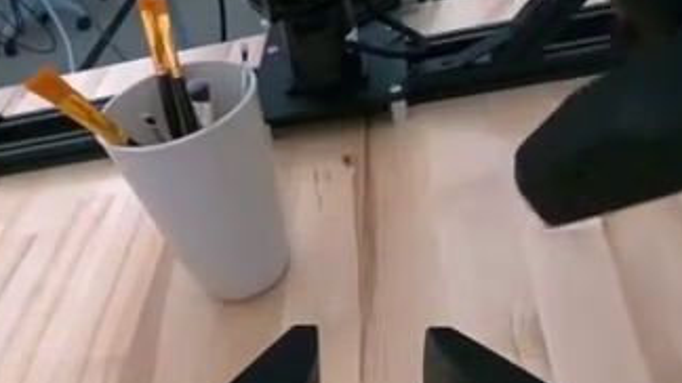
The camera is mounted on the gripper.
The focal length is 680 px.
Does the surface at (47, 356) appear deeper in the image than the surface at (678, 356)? Yes.
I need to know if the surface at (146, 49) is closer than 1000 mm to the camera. No.
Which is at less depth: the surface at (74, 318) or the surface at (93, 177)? The surface at (74, 318).
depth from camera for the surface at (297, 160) 505 mm.
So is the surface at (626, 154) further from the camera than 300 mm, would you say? No.
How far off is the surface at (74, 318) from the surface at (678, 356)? 340 mm.
